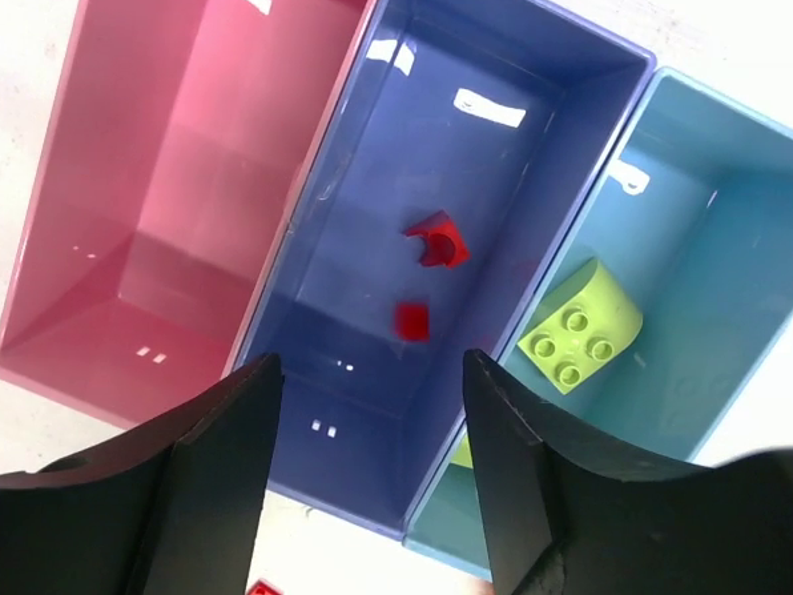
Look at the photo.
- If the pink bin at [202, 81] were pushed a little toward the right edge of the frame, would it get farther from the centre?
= no
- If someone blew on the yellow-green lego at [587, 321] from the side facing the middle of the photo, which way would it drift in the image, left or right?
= right
